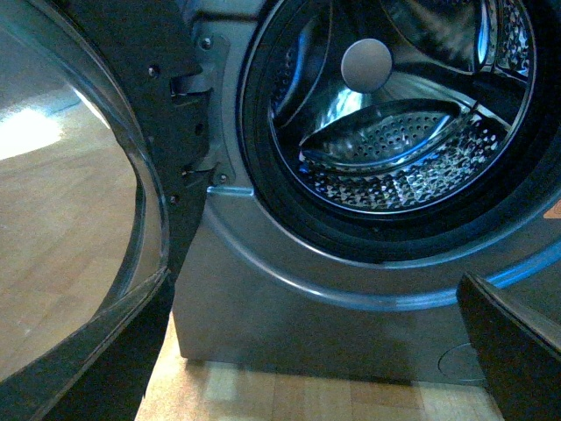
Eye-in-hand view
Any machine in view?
Yes.

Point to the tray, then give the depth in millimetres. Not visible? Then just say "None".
None

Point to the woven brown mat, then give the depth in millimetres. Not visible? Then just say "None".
None

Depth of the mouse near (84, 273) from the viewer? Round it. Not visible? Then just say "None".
None

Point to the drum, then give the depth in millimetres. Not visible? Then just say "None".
(394, 149), 757 mm

